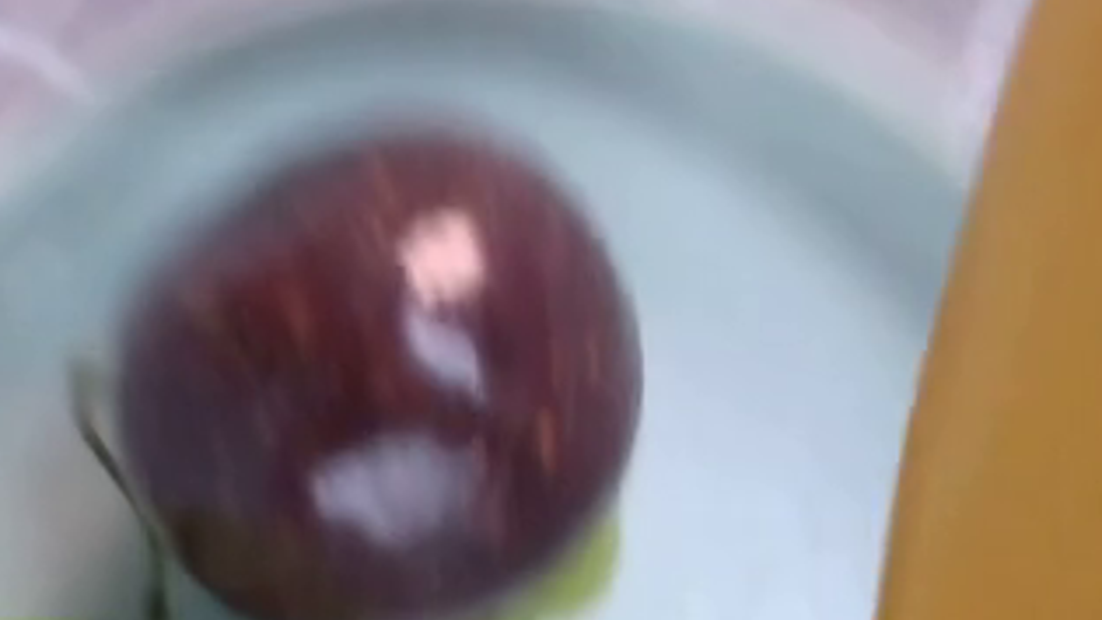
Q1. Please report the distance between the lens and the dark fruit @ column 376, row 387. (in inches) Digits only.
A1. 10

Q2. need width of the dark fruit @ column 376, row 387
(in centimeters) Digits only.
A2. 6

